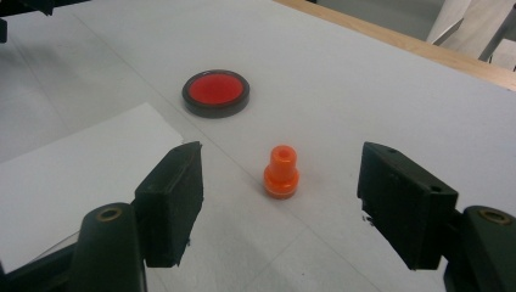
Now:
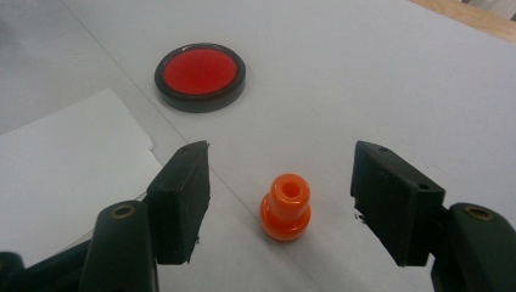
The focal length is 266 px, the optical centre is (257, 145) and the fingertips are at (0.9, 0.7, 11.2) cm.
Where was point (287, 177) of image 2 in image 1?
[281, 147]
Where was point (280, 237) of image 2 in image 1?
[278, 193]
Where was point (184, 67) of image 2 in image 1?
[204, 86]
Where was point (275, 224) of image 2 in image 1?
[274, 181]
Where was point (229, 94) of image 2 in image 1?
[237, 104]
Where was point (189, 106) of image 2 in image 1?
[207, 113]
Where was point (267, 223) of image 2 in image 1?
[268, 183]
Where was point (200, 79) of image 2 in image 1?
[216, 94]
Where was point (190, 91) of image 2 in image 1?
[209, 102]
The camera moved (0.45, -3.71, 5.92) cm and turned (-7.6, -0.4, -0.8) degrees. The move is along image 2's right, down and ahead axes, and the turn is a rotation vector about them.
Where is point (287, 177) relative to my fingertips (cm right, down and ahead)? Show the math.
In image 1: (281, 147)
Lens distortion: small
Without the rotation = (281, 147) rotated by (7.6, 0.4, 0.8) degrees = (283, 112)
Parallax in y = 112 - 177 = -65 px
Pixels from centre = 112 - 145 = -33 px
Depth = (focal length · move down - pixels from centre · move ahead) / parallax = (266 · (-3.71) - (-33) · 5.92) / (-65) = (-986.86 - (-195.36)) / (-65) = -791.5 / (-65) = 12.2 cm
Right of the camera = (x - centre x) · depth / focal length = (287 - 257) · 12.2 / 266 = 1.4 cm
Down from the camera = (y - centre y) · depth / focal length = (177 - 145) · 12.2 / 266 = 1.5 cm
Offset = (right, down, depth) - fingertips = (1.4, 1.5, 12.2) - (0.9, 0.7, 11.2) = (0.5, 0.8, 1.0) cm
Would the fingertips close on that exact spot? maybe
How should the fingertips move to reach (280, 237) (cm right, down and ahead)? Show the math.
In image 1: (278, 193)
Lens distortion: small
Without the rotation = (278, 193) rotated by (7.6, 0.4, 0.8) degrees = (279, 158)
Parallax in y = 158 - 237 = -79 px
Pixels from centre = 158 - 145 = 13 px
Depth = (focal length · move down - pixels from centre · move ahead) / parallax = (266 · (-3.71) - 13 · 5.92) / (-79) = (-986.86 - 76.96) / (-79) = -1063.82 / (-79) = 13.5 cm
Right of the camera = (x - centre x) · depth / focal length = (280 - 257) · 13.5 / 266 = 1.2 cm
Down from the camera = (y - centre y) · depth / focal length = (237 - 145) · 13.5 / 266 = 4.7 cm
Offset = (right, down, depth) - fingertips = (1.2, 4.7, 13.5) - (0.9, 0.7, 11.2) = (0.3, 4.0, 2.3) cm
Would the fingertips close on that exact spot? no
